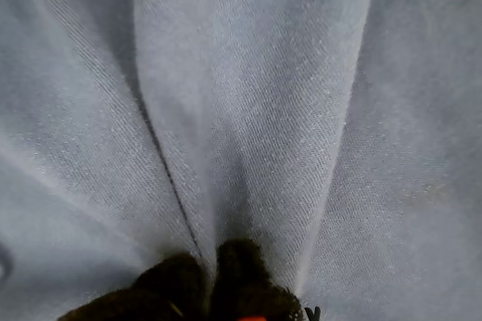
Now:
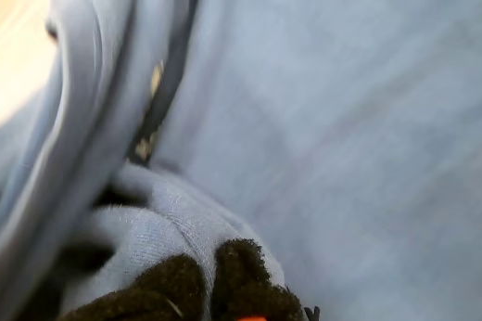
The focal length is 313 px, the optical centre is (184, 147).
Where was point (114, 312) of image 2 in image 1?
on the gripper
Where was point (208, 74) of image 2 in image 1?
out of view
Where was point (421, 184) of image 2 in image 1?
out of view
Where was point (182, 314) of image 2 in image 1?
on the gripper
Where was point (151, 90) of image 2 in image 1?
out of view
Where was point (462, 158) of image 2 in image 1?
out of view
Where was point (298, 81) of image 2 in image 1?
out of view
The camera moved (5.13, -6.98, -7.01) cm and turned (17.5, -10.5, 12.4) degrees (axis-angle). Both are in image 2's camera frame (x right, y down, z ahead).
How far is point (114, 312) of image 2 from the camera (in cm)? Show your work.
In image 1: it moves with the camera, so can't triangulate
Depth by eye ≈ 8.2 cm
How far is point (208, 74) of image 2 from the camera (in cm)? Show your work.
In image 1: out of view, so can't triangulate
Depth by eye ≈ 17.5 cm
